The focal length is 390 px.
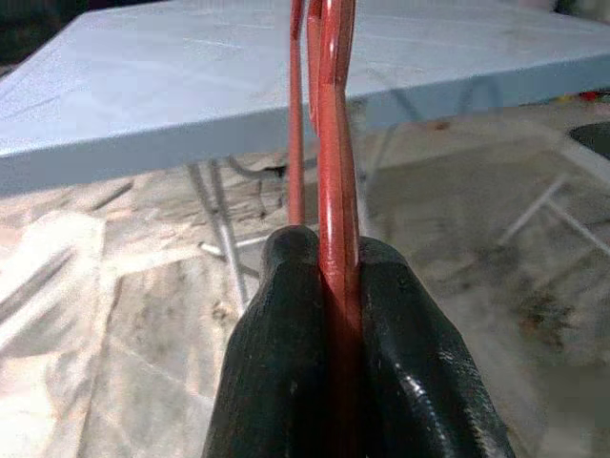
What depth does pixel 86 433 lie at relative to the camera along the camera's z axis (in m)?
0.858

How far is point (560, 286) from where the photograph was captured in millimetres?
1060

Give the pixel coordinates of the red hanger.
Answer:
(334, 191)

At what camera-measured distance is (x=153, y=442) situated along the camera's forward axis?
2.725 ft

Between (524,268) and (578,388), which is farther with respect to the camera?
(524,268)

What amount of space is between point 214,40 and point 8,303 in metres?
1.116

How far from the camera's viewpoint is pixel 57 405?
0.913 meters

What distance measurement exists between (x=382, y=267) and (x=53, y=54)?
70.6 centimetres

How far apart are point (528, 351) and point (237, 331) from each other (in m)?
1.047

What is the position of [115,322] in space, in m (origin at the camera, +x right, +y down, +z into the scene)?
(-0.543, 0.265, 1.086)

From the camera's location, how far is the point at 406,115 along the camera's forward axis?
370 millimetres

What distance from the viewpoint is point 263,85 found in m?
0.380

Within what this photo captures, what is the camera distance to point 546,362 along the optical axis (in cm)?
89.9

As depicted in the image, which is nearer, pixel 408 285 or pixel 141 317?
pixel 408 285

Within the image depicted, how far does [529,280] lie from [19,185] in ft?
3.816

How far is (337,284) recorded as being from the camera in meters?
0.070

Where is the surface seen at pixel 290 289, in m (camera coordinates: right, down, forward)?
(-0.003, 0.010, 0.065)

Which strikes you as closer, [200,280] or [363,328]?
[363,328]
